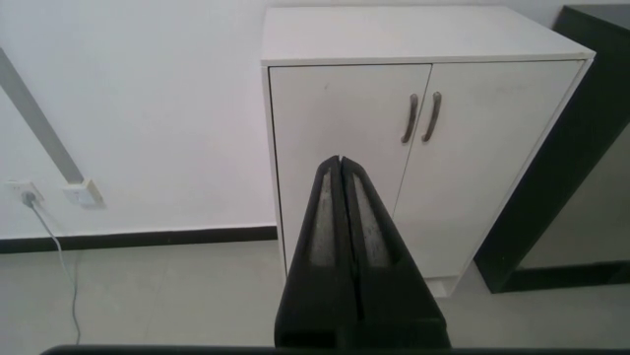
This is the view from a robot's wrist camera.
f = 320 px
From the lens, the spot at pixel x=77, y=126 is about 76 centimetres away.
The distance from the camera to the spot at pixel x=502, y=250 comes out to 90 centimetres.
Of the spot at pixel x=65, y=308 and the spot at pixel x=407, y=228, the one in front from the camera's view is the spot at pixel x=407, y=228.
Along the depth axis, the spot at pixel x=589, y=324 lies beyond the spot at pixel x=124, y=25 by 30 centimetres.
